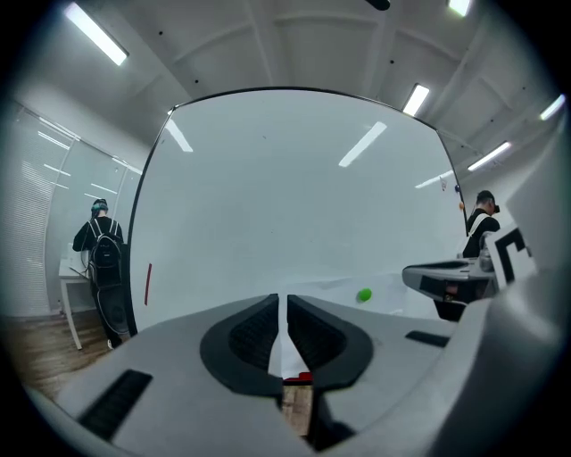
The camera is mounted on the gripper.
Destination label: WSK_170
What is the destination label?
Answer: The destination label is WSK_170.
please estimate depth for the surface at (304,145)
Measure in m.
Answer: 0.312 m
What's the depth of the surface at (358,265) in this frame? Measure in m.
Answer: 0.268 m
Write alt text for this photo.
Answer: A fisheye view from a gripper facing a large blank whiteboard, with a person standing on either side of the room.
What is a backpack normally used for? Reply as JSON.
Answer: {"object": "backpack", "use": "carrying belongings on the back"}
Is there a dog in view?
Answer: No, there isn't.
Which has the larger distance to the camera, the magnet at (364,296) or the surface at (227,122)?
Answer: the surface at (227,122)
